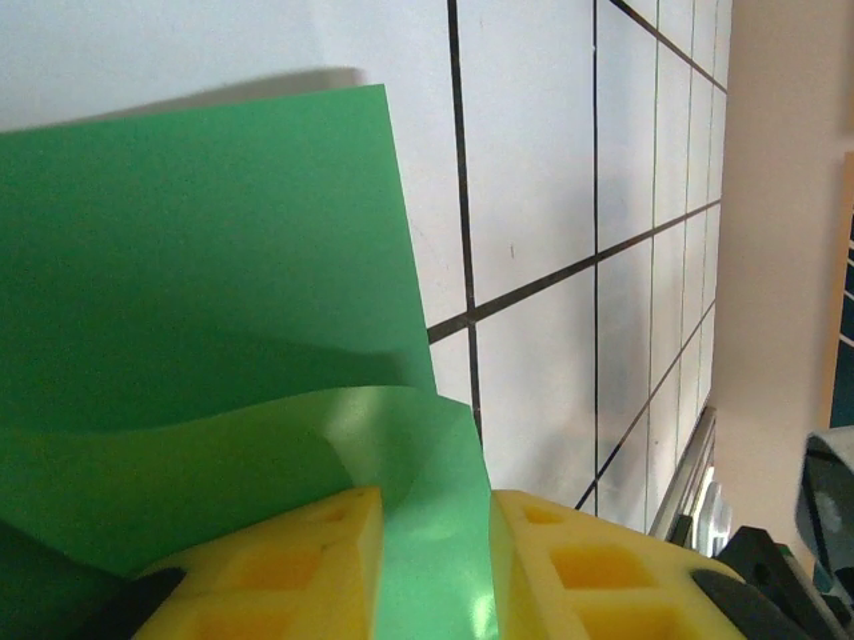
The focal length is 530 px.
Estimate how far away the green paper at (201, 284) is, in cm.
7.0
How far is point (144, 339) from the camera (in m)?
0.064
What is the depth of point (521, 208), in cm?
15.4
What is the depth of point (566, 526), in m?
0.075
